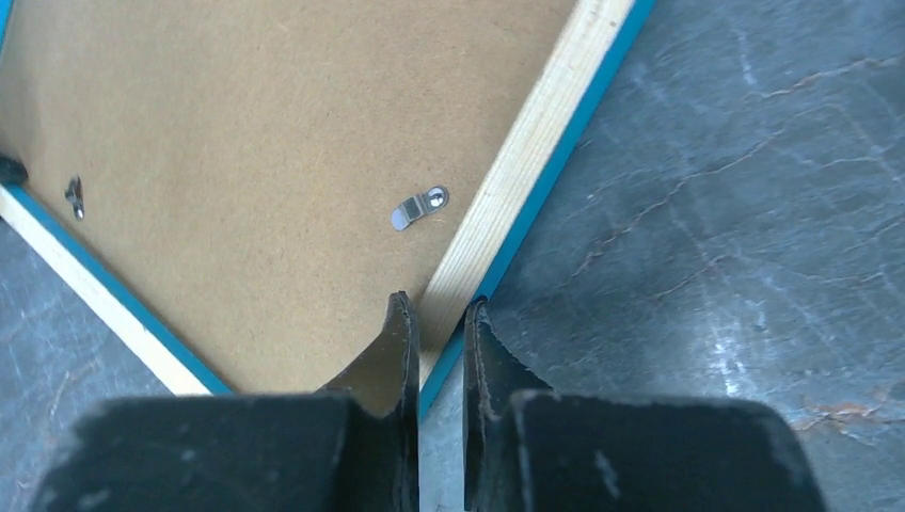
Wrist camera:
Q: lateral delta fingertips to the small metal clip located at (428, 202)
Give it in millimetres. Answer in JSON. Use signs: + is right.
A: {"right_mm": -6}
